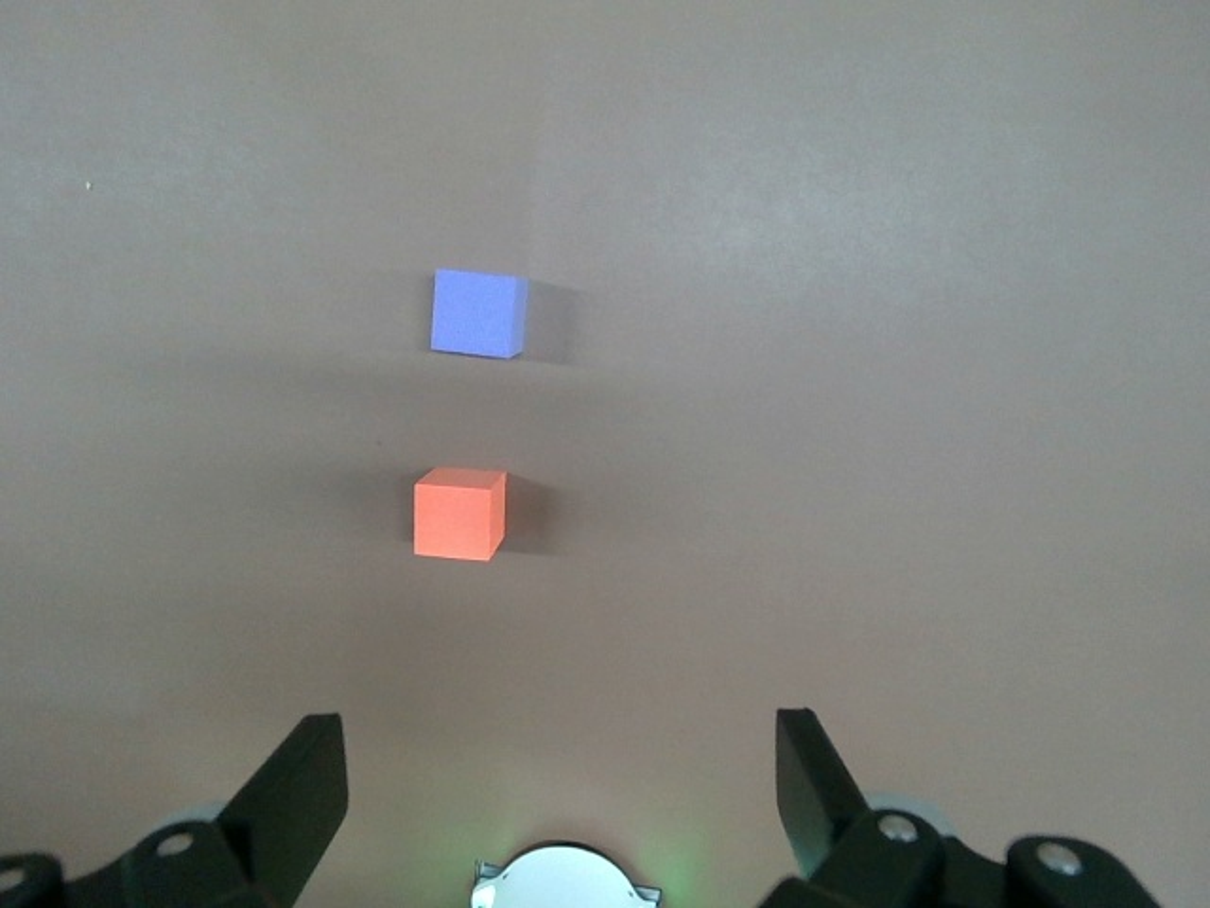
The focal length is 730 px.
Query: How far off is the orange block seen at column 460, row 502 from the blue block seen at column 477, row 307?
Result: The blue block seen at column 477, row 307 and the orange block seen at column 460, row 502 sit about 15.4 cm from each other.
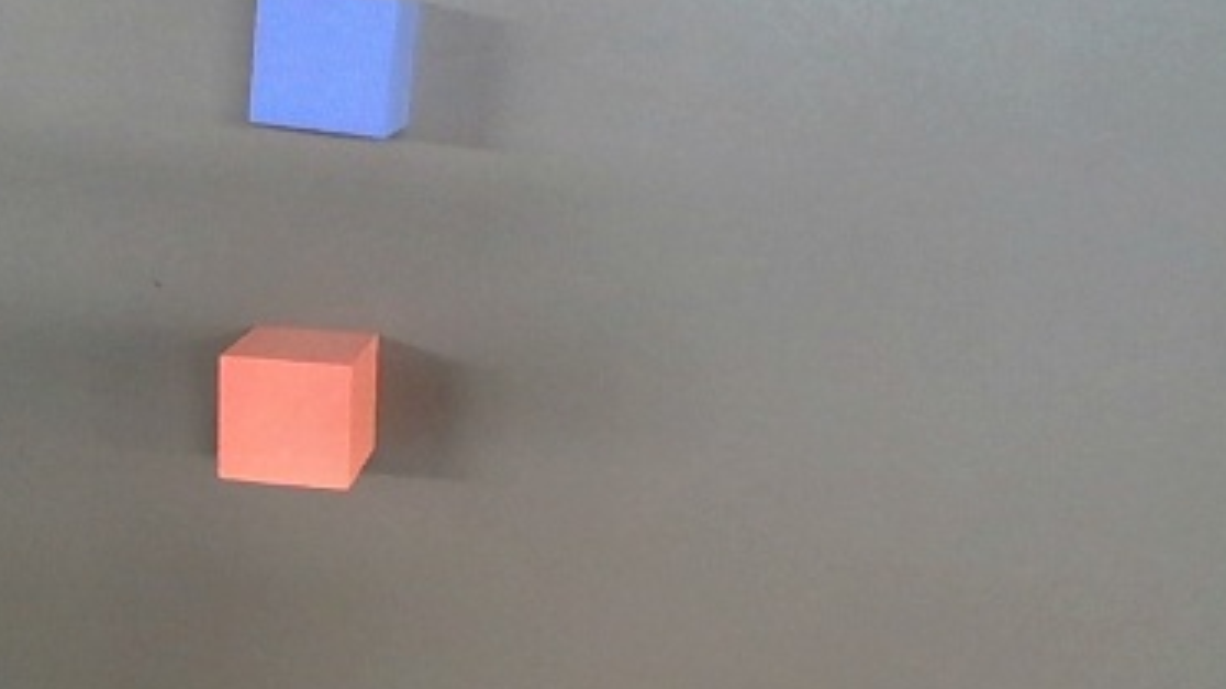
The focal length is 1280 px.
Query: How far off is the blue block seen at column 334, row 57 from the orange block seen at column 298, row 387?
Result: The orange block seen at column 298, row 387 and the blue block seen at column 334, row 57 sit about 15.1 cm from each other.
